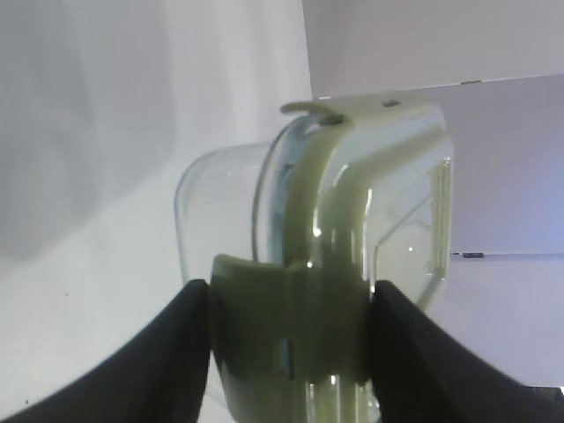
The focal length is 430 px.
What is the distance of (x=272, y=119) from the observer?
1.358 feet

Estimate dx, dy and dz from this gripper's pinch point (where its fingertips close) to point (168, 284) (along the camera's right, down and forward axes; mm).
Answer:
(-63, 11, 111)

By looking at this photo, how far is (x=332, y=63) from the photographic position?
23.44 inches

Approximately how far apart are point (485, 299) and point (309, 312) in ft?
2.470

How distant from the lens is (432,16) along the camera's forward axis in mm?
558

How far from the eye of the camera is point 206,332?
0.359 feet

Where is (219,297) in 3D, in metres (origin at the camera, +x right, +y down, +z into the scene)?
(-0.015, 0.024, 0.103)

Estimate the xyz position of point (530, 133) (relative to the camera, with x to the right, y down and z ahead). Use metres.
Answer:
(0.355, -0.091, 0.624)

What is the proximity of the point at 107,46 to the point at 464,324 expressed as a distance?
774 millimetres

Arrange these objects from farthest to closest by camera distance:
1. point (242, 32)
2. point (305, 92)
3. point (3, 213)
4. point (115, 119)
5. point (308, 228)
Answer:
point (305, 92) > point (242, 32) > point (115, 119) > point (3, 213) > point (308, 228)

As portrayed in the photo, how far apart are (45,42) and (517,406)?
168 mm

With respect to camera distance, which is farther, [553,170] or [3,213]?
[553,170]

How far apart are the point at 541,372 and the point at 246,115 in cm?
76.3

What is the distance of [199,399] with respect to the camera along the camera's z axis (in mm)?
105

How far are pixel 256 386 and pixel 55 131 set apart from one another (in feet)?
0.374

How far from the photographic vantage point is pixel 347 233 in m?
0.100

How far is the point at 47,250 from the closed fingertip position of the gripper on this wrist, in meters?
0.092

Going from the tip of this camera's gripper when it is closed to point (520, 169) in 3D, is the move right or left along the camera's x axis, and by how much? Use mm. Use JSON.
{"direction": "right", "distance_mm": 351}

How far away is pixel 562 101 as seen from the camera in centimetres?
59.9

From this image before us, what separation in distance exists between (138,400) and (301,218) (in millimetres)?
46

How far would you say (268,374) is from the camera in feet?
0.323

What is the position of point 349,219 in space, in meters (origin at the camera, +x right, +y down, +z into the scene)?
(0.016, 0.005, 0.101)

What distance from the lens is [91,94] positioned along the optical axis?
0.173 m

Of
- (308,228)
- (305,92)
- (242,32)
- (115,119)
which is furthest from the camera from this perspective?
(305,92)

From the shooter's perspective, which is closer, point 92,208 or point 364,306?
point 364,306

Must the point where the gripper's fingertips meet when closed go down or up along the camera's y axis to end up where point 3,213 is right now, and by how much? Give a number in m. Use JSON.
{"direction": "up", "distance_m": 0.030}

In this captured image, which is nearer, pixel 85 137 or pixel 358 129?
pixel 358 129
